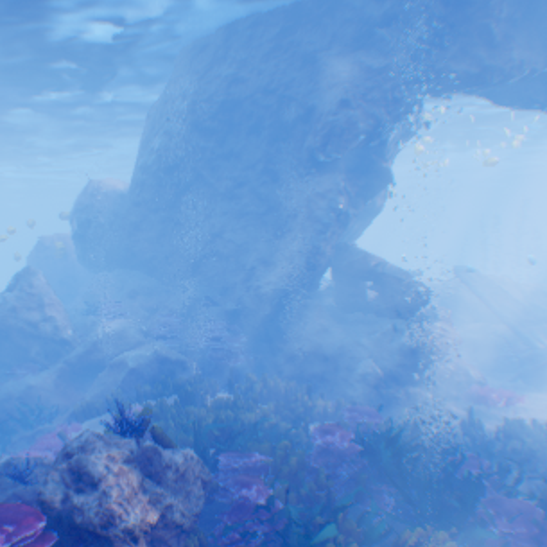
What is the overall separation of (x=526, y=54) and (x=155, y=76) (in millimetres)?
13494

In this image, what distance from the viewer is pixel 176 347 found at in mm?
18694

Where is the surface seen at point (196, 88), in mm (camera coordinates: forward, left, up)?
(19336, 2721, 6210)

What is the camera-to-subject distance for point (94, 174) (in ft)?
177

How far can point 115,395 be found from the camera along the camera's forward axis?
1492 cm

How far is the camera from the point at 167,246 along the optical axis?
2147 cm

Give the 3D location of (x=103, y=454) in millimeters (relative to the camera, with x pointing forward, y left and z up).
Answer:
(6532, 2050, -2162)

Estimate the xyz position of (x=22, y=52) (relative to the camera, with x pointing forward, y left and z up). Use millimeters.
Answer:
(19328, 8958, 7854)

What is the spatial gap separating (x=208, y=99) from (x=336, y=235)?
622 cm

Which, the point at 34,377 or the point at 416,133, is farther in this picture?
the point at 416,133

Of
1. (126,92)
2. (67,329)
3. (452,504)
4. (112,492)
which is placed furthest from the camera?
(126,92)

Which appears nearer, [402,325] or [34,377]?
[34,377]

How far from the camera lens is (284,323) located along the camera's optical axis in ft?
62.8

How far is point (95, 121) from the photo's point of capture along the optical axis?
102 ft

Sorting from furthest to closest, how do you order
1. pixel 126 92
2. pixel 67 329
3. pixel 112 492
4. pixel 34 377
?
pixel 126 92
pixel 67 329
pixel 34 377
pixel 112 492

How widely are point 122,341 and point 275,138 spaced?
832 centimetres

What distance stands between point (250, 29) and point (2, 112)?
1563cm

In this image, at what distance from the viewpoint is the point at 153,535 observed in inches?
264

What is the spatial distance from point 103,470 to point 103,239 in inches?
683

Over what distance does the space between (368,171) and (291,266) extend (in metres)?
4.15

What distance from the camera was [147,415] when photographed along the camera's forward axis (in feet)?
26.4

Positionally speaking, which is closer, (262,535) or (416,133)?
(262,535)

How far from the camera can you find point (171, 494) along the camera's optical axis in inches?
272
